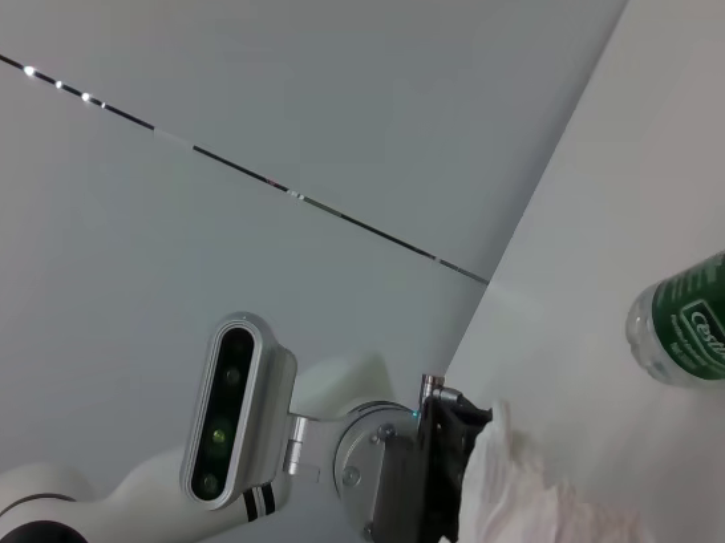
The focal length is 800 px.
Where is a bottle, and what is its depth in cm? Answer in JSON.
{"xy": [673, 327], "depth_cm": 41.8}
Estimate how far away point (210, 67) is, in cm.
82.7
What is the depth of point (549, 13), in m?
0.836
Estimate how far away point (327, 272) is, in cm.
87.8
